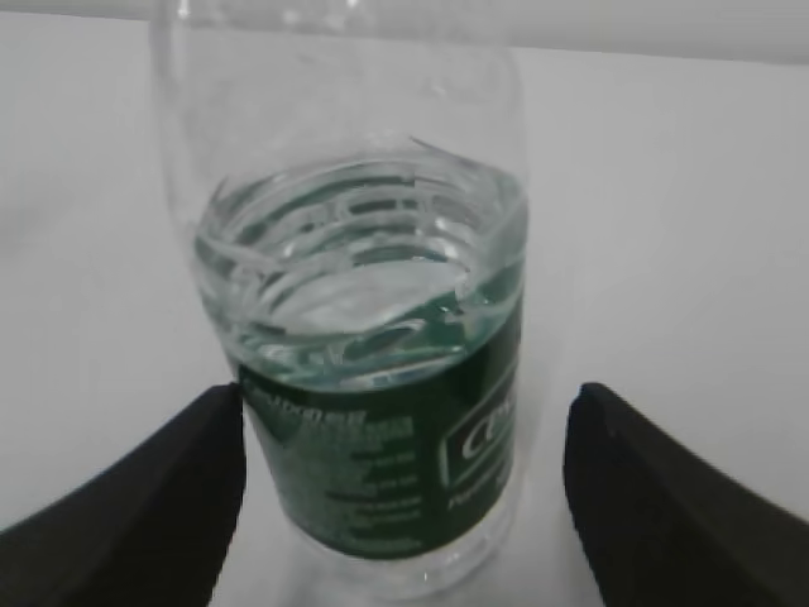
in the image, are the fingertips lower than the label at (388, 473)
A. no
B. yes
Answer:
A.
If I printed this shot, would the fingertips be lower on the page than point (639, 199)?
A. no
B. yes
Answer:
B.
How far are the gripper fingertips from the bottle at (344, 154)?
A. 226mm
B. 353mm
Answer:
A.
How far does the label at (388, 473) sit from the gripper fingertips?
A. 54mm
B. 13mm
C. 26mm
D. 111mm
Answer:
B.
